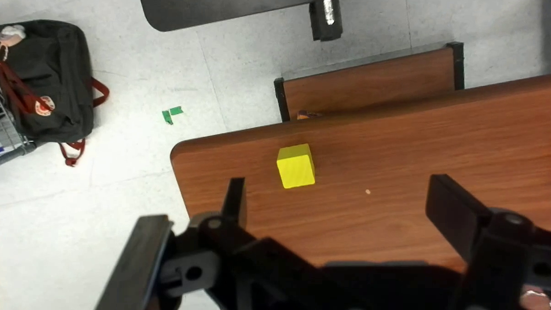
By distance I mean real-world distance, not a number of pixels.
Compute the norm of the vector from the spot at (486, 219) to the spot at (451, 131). 20cm
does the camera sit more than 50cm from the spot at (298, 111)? yes
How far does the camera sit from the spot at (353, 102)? 98cm
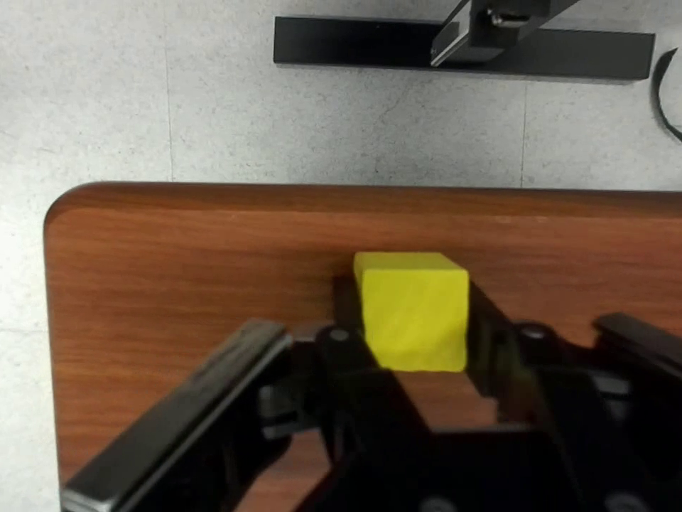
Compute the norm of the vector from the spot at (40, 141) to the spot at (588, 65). 95cm
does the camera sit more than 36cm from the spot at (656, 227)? no
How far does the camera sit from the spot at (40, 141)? 90cm
